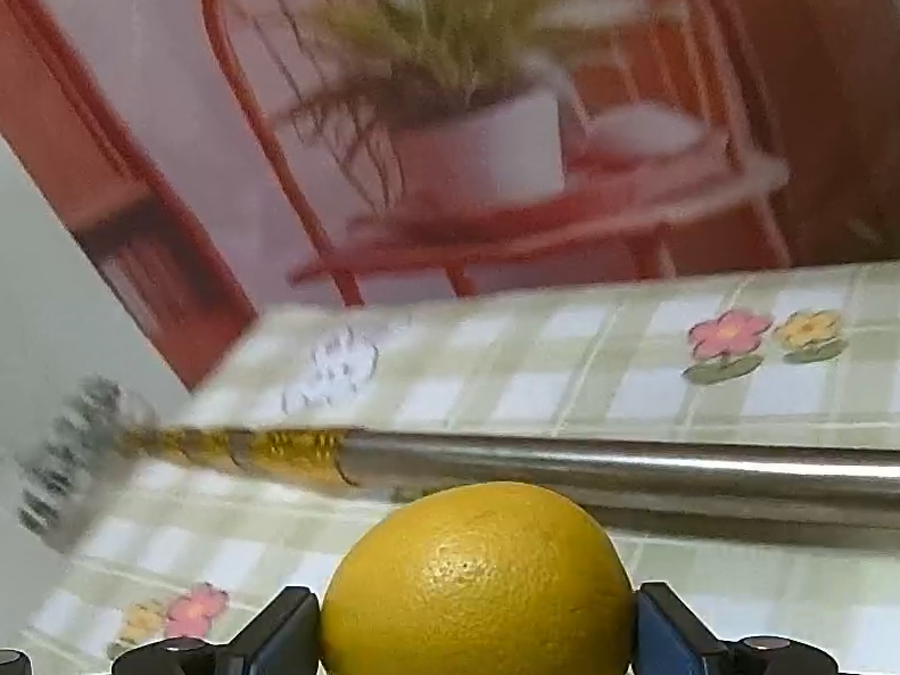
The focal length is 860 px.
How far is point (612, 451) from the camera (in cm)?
33.3
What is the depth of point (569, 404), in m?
0.41
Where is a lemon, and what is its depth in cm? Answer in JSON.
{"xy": [479, 618], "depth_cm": 11.3}
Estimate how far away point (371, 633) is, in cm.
11.6
